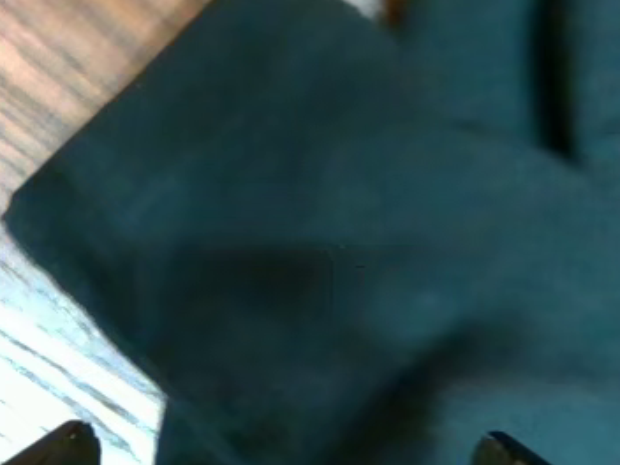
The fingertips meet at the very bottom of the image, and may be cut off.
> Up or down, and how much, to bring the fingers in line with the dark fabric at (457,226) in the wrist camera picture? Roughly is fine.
21 mm up
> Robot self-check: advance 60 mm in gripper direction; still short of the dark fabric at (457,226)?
No
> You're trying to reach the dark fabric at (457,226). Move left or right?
Right
